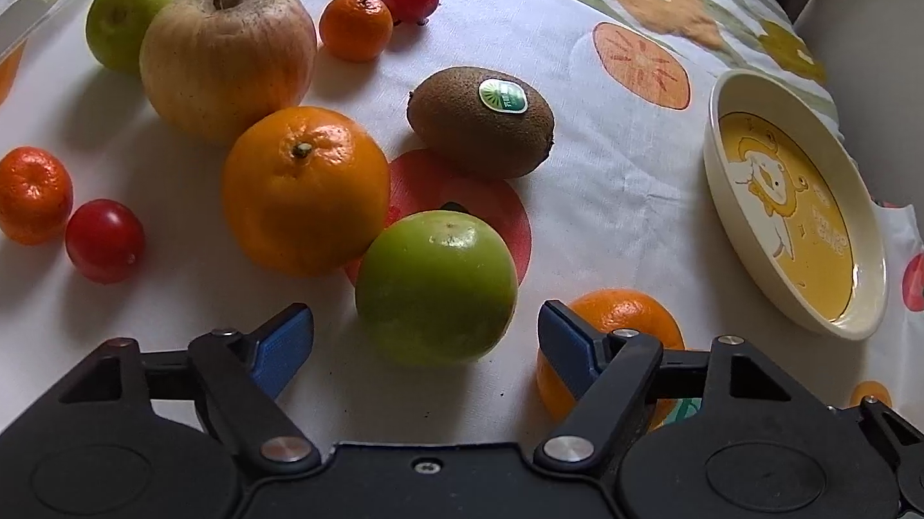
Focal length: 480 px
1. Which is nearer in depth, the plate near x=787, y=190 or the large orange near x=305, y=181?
I'd say the large orange.
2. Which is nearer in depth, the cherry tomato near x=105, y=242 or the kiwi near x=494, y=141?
I'd say the cherry tomato.
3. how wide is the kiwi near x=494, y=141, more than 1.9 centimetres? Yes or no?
yes
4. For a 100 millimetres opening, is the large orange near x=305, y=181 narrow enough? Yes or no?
yes
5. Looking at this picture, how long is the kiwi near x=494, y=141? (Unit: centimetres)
around 6.4 centimetres
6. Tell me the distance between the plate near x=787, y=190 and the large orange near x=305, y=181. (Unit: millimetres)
approx 314 millimetres
